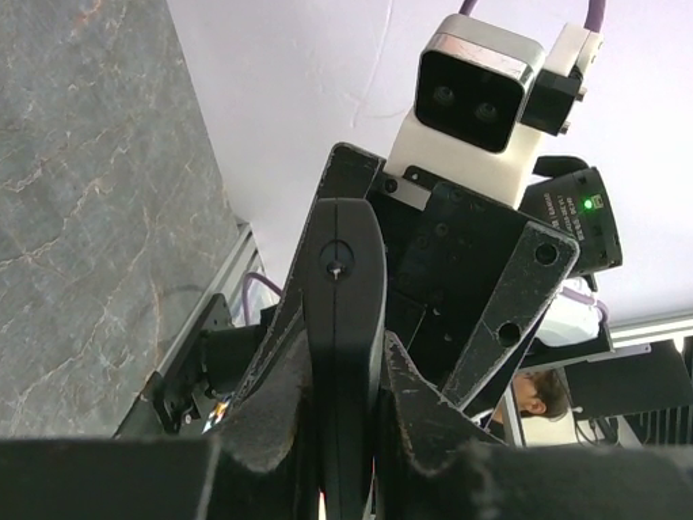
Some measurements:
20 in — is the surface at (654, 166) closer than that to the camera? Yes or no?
No.
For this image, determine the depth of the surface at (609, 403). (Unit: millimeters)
964 mm.
